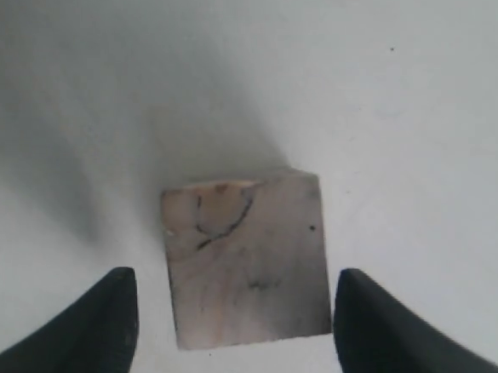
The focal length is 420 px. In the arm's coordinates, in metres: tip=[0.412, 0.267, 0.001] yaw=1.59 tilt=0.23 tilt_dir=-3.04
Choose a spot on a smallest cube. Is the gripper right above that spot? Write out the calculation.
Smallest cube: pixel (247, 266)
Spot straight below the gripper: (233, 293)
Gap right in the picture ≈ 0.003 m
Gap up in the picture ≈ 0.014 m
Picture right, in the arm's axes = (cos(yaw), sin(yaw)) = (cos(1.59), sin(1.59)) = (-0.019, 1.000)
Picture up, in the arm's axes = (-sin(yaw), cos(yaw)) = (-1.000, -0.019)
Move = gap right × picture right + gap up × picture up = 0.003 × (-0.019, 1.000) + 0.014 × (-1.000, -0.019) = (-0.014, 0.003) m
Target = tip + move = (0.412, 0.267) + (-0.014, 0.003) = (0.398, 0.270) m
Length of the move = √((-0.014)² + 0.003²) = 0.014 m
Lined up (within 0.02 m)? 0.014 < 0.02, so yes
